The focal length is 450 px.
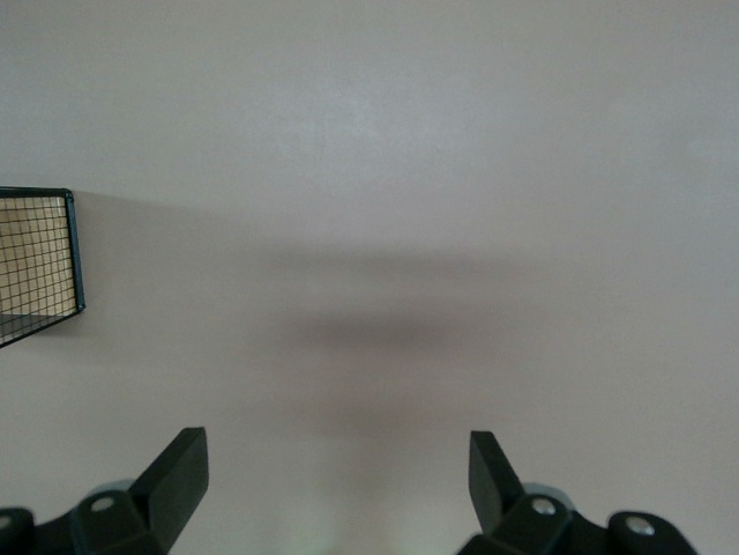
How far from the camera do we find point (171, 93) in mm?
528

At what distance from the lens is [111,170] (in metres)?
0.547

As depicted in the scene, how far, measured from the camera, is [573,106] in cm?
53.2

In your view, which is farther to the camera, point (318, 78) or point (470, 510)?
point (470, 510)

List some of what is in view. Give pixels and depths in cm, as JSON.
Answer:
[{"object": "rack", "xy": [40, 260], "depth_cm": 52.0}]

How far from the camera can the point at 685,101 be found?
1.741 ft

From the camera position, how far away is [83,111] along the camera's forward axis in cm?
53.2

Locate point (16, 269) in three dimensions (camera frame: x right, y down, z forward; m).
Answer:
(-0.395, -0.010, 0.491)

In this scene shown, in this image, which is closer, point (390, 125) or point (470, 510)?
point (390, 125)

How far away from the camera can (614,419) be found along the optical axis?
62.0cm

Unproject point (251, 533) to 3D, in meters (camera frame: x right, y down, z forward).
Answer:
(-0.180, 0.377, 0.658)

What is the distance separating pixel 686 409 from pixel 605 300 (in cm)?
20.6

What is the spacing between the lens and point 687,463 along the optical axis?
635mm

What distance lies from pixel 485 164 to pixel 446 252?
11.8 centimetres

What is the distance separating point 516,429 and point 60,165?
0.687 meters

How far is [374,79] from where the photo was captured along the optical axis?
525 mm

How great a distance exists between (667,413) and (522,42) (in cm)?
53.0

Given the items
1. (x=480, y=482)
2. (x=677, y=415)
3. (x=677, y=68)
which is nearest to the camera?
(x=480, y=482)
